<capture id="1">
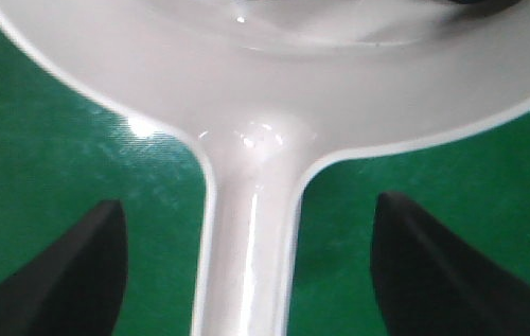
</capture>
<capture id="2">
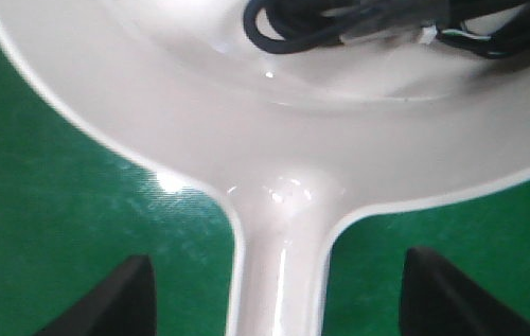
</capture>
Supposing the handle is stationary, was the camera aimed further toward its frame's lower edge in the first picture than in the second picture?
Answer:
yes
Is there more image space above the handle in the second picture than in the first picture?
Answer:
yes
